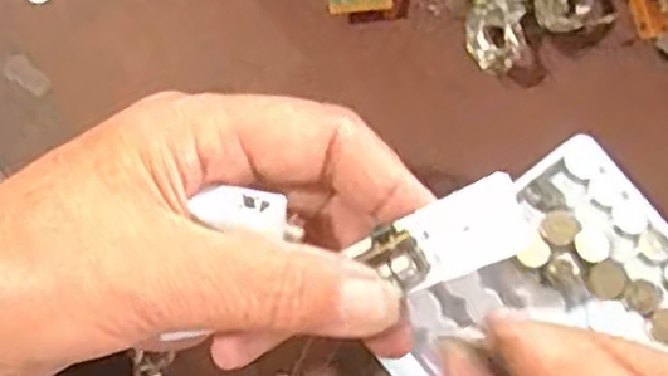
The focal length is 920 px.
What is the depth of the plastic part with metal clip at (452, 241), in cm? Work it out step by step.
Edges: (354, 260), (515, 185)
Physical size ≈ 4.6 cm
Apparent size = √((515 - 354)² + (260 - 185)²) = 178 px
Depth = focal length · physical size / apparent size = 920 · 4.6 / 178 = 23.8 cm
